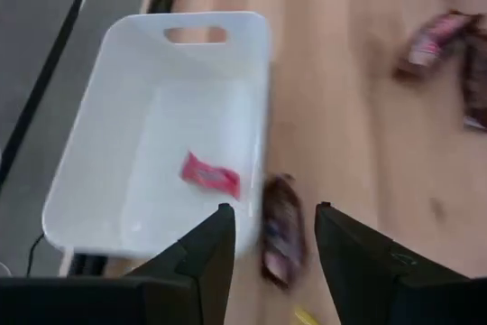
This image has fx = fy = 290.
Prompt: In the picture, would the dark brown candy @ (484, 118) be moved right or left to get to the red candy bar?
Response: Left.

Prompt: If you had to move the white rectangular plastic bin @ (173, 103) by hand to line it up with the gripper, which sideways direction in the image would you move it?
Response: Right.

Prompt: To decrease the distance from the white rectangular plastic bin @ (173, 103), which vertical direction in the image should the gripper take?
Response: Up.

